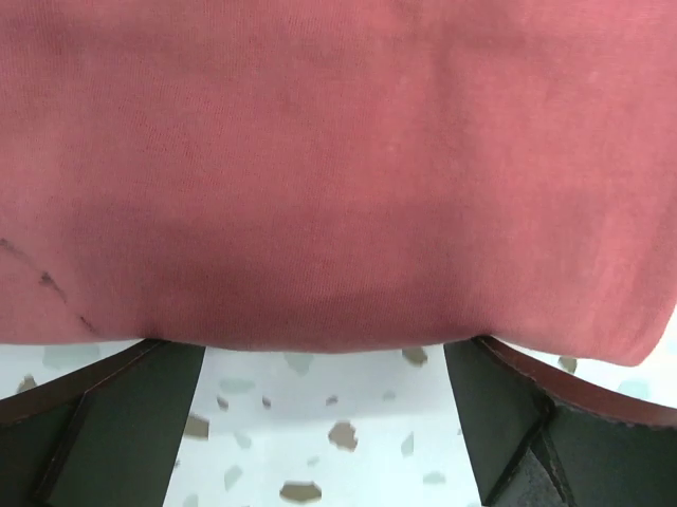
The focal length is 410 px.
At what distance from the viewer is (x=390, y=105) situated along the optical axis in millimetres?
118

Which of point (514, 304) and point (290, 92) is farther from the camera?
point (514, 304)

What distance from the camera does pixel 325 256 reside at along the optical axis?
0.409 ft

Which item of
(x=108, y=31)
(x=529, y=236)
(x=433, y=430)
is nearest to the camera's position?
(x=108, y=31)

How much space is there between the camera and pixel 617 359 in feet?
0.508

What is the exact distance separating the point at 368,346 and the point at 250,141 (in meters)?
0.075

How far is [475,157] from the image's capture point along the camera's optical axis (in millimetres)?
123

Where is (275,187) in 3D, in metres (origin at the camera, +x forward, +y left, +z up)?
(0.119, 0.020, 0.020)

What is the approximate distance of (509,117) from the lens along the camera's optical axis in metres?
0.121

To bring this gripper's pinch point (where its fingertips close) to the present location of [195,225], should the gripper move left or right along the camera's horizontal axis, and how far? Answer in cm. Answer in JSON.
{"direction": "left", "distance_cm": 3.5}

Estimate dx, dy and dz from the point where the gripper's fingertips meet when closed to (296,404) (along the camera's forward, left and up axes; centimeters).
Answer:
(1.8, 1.1, -3.5)

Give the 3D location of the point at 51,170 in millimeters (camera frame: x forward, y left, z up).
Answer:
(114, 82, 24)

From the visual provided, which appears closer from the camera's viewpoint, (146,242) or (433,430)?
(146,242)

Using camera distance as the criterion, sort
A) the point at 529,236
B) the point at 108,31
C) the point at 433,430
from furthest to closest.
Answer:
1. the point at 433,430
2. the point at 529,236
3. the point at 108,31

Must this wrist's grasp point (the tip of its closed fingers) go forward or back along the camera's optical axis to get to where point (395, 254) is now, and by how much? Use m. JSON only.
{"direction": "back", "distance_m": 0.021}

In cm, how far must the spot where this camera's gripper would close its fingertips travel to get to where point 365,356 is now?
2.4

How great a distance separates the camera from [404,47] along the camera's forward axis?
11.4 centimetres

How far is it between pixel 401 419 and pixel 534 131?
122 millimetres

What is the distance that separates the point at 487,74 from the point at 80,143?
4.56 inches

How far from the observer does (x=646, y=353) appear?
155 millimetres

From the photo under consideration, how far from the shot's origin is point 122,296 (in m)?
0.125

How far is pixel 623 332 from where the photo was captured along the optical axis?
0.149 m

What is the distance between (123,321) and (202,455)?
80mm

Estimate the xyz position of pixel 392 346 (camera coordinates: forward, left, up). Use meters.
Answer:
(0.141, -0.016, -0.031)

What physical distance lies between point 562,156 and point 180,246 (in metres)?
0.119
